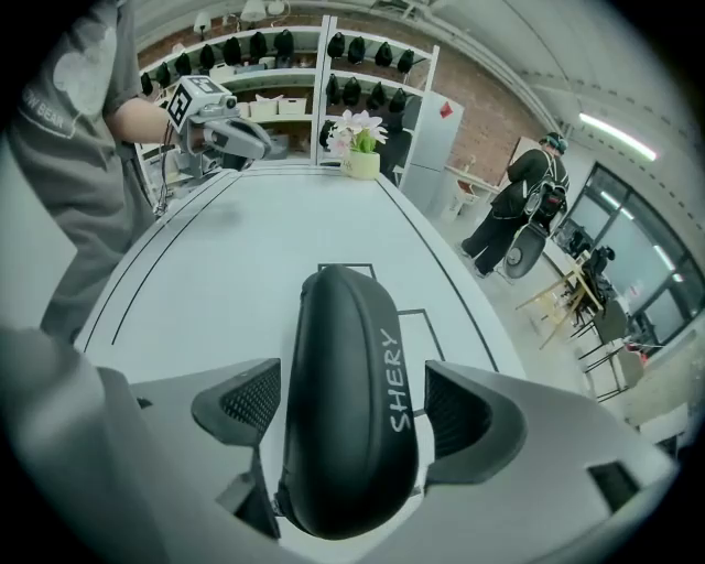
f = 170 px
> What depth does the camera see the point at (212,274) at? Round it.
18 cm
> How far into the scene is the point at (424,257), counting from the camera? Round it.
25 cm
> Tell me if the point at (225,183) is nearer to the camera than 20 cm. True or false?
false
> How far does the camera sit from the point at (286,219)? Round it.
28 cm
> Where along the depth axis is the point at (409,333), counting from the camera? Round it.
16 cm
